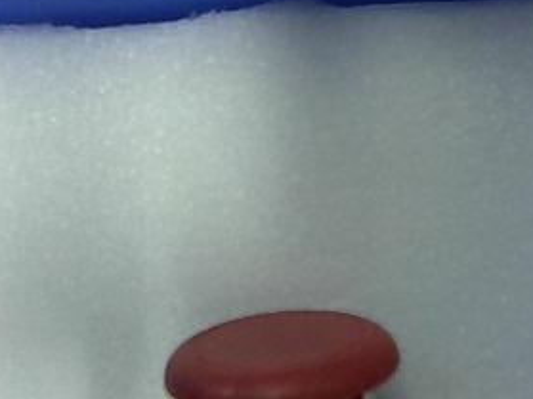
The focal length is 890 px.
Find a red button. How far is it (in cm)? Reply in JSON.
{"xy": [277, 373], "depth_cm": 13.4}
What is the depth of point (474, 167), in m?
0.17
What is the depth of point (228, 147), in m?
0.17
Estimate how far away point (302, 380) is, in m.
0.13
